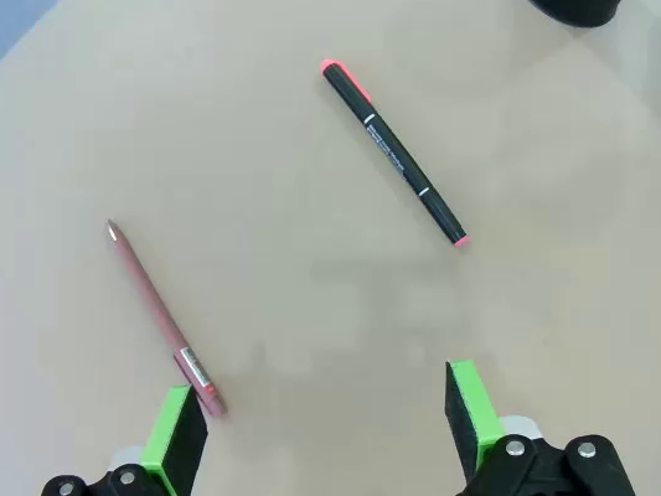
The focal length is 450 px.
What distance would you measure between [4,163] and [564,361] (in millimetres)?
432

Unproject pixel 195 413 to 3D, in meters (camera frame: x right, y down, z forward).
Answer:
(-0.044, 0.054, 0.136)

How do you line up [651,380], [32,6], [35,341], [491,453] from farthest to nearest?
[32,6] → [35,341] → [651,380] → [491,453]

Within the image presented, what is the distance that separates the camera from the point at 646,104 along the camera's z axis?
0.238 m

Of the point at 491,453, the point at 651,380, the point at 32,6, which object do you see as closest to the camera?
the point at 491,453

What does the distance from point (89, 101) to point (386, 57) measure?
21.7 cm

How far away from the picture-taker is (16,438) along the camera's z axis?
0.885 feet

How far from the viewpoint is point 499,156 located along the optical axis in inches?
9.78

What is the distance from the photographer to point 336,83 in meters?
0.258

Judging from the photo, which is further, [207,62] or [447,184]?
[207,62]

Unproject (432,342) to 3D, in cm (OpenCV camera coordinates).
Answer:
(5.7, 5.2, 24.2)

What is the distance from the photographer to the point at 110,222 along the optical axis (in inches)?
10.73

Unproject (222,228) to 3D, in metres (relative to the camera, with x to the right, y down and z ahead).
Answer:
(-0.065, -0.012, 0.265)

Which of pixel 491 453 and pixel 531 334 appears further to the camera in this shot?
pixel 531 334

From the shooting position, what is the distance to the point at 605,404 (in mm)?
223

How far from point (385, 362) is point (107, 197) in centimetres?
21.0

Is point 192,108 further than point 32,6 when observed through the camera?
No

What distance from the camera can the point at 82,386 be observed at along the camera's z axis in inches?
10.49

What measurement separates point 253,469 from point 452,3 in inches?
12.75

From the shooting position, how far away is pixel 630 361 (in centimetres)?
22.3

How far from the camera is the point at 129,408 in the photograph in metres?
0.260

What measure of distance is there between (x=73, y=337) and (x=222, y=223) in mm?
135

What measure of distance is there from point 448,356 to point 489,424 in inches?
5.44
